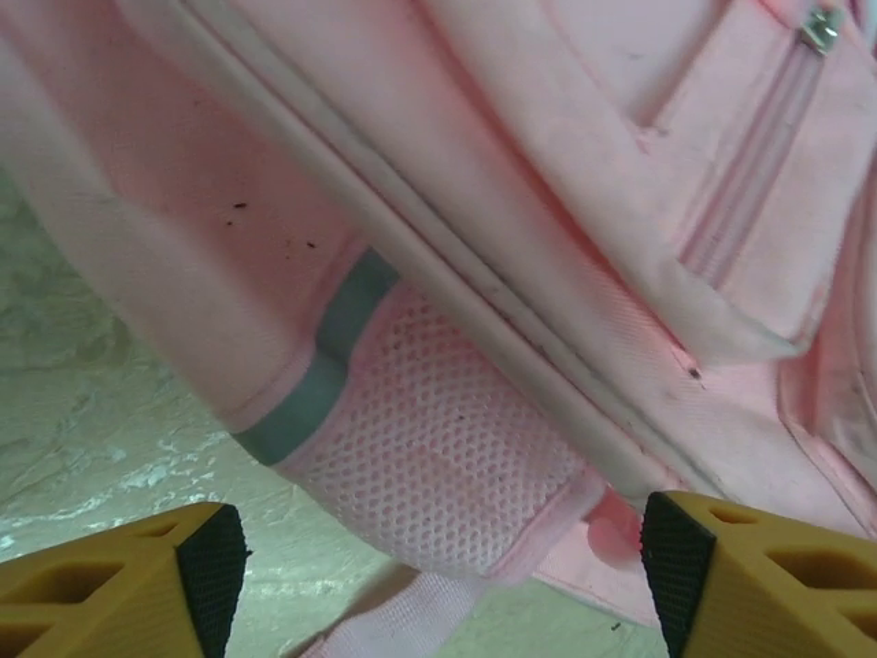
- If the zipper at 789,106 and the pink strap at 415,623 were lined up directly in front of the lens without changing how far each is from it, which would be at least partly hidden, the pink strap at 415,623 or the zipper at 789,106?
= the pink strap
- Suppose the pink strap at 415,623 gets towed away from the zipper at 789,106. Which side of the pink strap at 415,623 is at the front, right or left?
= left
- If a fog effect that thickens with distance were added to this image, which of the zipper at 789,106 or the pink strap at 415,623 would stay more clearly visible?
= the zipper
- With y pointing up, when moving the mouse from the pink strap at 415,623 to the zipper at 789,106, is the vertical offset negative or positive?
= positive
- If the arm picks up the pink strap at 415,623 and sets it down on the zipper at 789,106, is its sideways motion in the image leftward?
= no
